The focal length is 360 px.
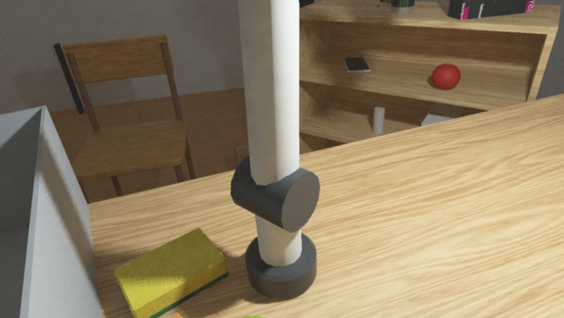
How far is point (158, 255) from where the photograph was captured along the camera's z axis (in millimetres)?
426

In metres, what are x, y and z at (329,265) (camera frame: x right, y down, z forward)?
(0.056, 0.127, 0.437)

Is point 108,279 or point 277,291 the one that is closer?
point 277,291

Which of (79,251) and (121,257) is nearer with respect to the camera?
(79,251)

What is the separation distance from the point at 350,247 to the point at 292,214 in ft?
0.490

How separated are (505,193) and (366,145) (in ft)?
0.772

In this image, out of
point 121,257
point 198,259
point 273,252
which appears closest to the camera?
point 273,252

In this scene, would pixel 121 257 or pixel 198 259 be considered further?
pixel 121 257

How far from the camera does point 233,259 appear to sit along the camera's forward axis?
454mm

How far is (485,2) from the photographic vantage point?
0.872 metres

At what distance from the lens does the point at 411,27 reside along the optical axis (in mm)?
1185

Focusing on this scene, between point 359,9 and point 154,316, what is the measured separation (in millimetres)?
1002

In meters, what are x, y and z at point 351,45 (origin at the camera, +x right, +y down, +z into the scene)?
(0.254, -0.414, 1.330)

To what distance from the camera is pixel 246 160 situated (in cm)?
36.7

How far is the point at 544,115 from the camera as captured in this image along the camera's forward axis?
737 mm

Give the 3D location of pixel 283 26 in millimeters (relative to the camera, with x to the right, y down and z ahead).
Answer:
(1, -101, 275)

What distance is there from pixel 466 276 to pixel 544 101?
1.935 ft

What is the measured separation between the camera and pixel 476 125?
0.718 meters

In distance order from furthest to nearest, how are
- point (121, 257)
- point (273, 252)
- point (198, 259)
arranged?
1. point (121, 257)
2. point (198, 259)
3. point (273, 252)

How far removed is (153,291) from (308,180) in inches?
7.95

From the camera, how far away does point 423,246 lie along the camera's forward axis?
0.454 meters

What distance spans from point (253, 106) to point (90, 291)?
261 mm

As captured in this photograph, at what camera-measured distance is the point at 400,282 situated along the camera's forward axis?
0.410 metres
